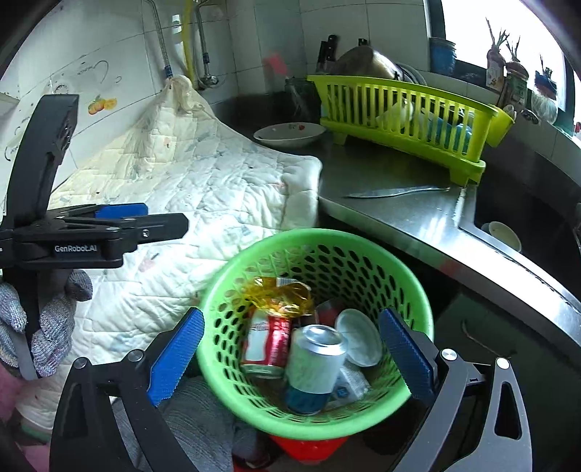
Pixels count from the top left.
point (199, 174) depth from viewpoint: 42.4 centimeters.
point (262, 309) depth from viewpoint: 29.1 centimeters.
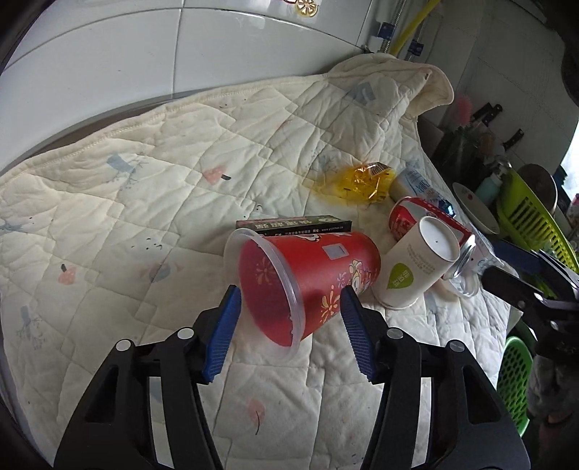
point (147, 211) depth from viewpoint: 20.3 centimeters.
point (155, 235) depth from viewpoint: 19.7 centimeters.
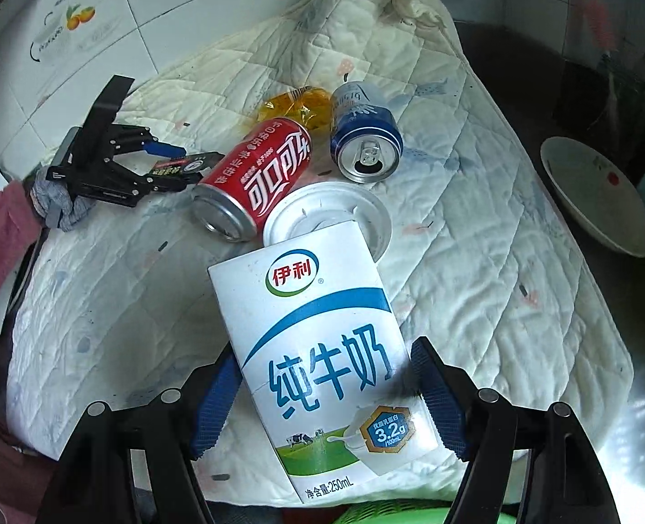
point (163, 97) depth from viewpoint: 34.4 centimeters.
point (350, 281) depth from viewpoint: 10.4 centimeters.
